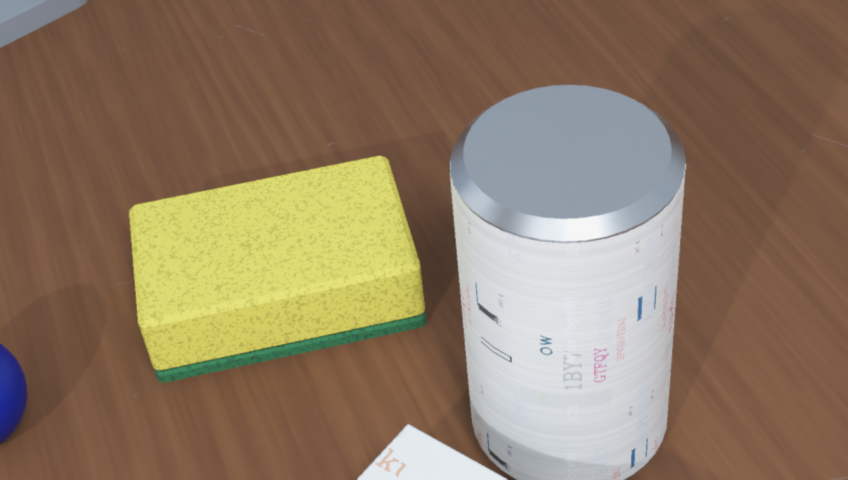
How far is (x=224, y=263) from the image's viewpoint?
482 millimetres

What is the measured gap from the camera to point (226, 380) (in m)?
0.485

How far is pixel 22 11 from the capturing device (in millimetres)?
650

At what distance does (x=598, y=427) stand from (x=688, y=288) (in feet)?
0.352

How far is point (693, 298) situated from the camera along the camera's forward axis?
0.496 metres

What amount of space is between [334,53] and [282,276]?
0.180 meters

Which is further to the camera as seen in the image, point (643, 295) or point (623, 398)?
point (623, 398)

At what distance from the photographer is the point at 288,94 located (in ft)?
1.984

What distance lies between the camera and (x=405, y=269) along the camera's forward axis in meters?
0.474

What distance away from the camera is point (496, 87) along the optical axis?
0.596 m

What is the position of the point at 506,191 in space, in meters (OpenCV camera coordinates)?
(0.022, -0.013, 0.365)

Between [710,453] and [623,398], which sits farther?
[710,453]

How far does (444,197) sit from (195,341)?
0.415 feet

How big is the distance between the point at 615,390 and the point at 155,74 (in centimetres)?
31.3

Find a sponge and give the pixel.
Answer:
[274, 268]

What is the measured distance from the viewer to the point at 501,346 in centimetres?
39.6

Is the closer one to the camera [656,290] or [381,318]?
[656,290]

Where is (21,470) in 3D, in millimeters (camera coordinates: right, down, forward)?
(-139, 80, 463)
